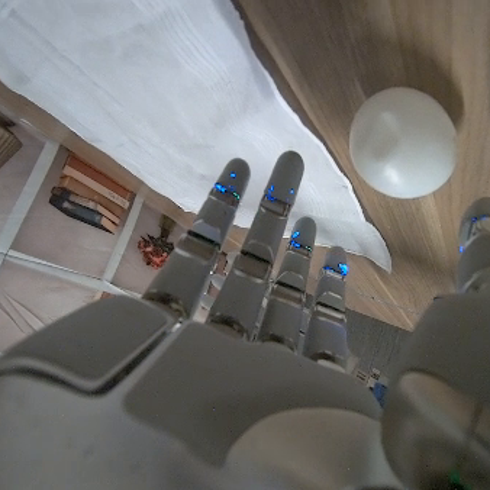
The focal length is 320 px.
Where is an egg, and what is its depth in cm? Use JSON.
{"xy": [402, 142], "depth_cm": 13.4}
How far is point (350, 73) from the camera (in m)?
0.160
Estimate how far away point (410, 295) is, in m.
0.467
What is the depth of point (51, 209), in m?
0.551
